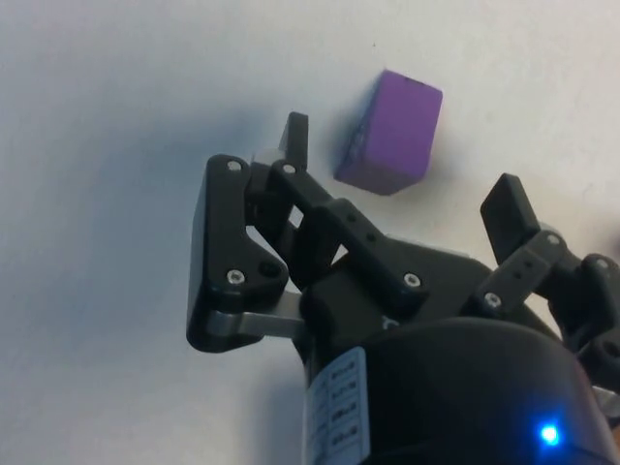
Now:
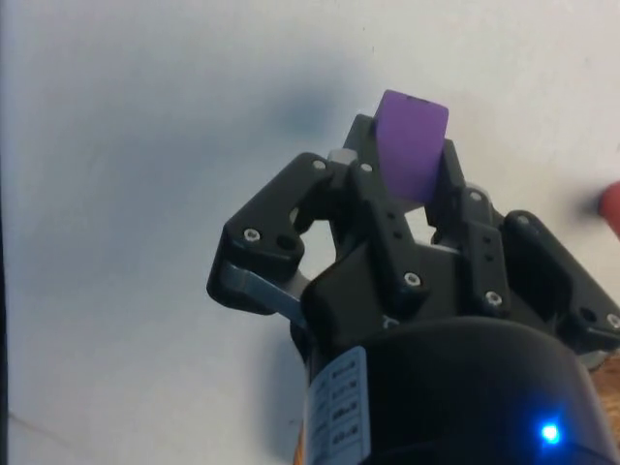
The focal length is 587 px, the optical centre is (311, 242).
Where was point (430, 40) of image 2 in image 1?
[452, 59]
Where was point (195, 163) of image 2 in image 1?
[178, 197]
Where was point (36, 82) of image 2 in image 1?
out of view
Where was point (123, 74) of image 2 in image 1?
[93, 97]
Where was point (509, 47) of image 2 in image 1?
[543, 68]
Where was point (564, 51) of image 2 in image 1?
[607, 72]
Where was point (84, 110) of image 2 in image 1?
[49, 139]
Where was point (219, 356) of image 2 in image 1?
[209, 403]
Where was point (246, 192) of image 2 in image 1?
hidden
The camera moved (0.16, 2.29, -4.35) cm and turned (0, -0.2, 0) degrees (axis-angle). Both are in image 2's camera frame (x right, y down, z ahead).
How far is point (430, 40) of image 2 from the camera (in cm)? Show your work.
Match in image 1: (452, 59)
Lens distortion: small
Corrected for the turn = (452, 59) rotated by (0, 0.2, 0) degrees = (454, 59)
Disparity in x = 454 - 430 = 24 px
Pixels from centre = 454 - 311 = 143 px
Depth = (focal length * move right - pixels from centre * move ahead) / disparity = (587 * 0.16 - 143 * (-4.35)) / 24 = (93.92 - (-622.05)) / 24 = 715.97 / 24 = 29.8 cm
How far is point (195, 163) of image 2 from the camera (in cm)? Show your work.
Match in image 1: (178, 197)
Lens distortion: small
Corrected for the turn = (178, 197) rotated by (0, 0.2, 0) degrees = (180, 197)
Disparity in y = 197 - 163 = 34 px
Pixels from centre = 197 - 242 = -45 px
Depth = (focal length * move down - pixels from centre * move ahead) / disparity = (587 * 2.29 - (-45) * (-4.35)) / 34 = (1344.23 - 195.75) / 34 = 1148.48 / 34 = 33.8 cm
